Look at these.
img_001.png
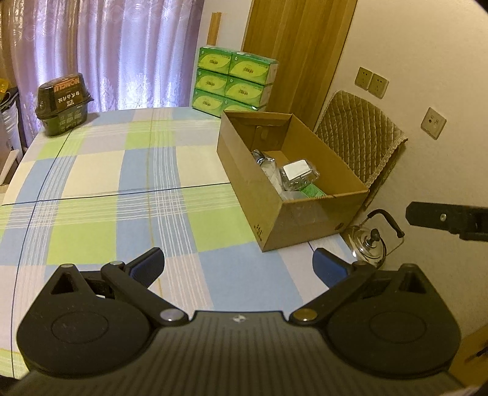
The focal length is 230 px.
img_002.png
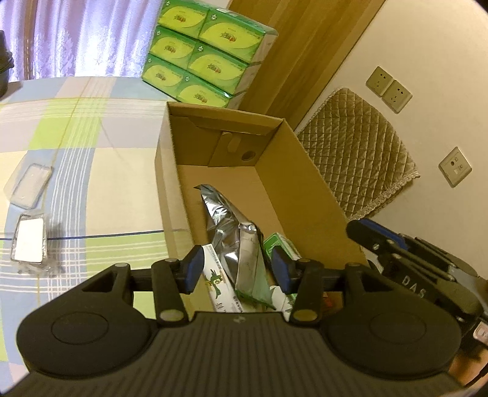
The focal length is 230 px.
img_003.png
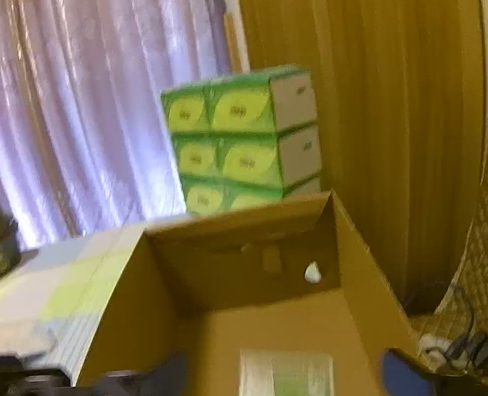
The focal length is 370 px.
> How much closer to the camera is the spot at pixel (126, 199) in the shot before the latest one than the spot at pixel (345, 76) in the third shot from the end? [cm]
57 centimetres
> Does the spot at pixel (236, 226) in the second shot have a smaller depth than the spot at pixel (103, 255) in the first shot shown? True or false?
true
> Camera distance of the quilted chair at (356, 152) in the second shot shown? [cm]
66 centimetres
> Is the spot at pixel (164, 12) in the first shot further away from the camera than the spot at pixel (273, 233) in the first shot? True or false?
true
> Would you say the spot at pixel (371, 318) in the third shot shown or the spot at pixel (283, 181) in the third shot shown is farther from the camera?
the spot at pixel (283, 181) in the third shot shown
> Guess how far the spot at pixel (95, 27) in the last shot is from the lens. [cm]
136 centimetres
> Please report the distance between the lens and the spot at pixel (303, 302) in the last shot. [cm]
43 centimetres
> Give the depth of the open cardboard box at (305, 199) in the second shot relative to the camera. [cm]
36 centimetres
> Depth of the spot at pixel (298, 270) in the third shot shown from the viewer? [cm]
42 centimetres
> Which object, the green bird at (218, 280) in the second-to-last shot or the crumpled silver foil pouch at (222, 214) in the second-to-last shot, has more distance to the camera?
the crumpled silver foil pouch
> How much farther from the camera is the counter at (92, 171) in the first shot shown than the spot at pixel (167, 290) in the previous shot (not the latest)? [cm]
41 centimetres
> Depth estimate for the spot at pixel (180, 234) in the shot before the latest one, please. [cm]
21 centimetres
